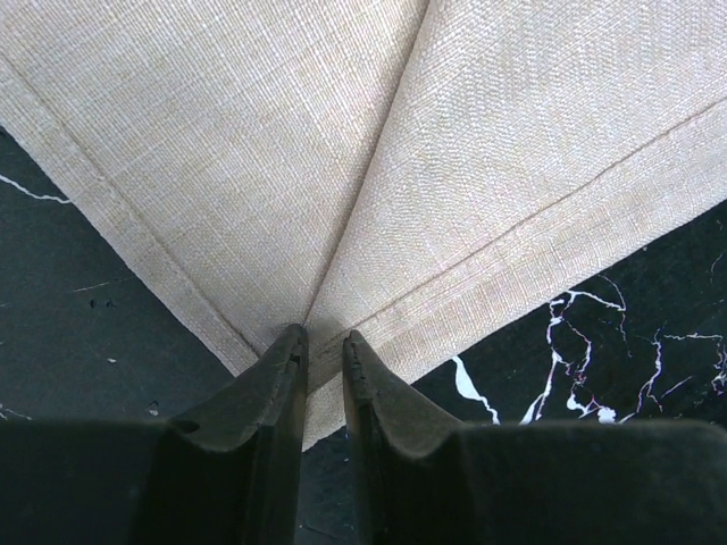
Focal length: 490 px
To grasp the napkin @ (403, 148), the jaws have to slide right.
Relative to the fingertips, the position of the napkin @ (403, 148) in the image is higher.
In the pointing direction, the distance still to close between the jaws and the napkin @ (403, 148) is 2.6 centimetres.
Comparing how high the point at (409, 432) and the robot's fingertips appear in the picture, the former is lower.
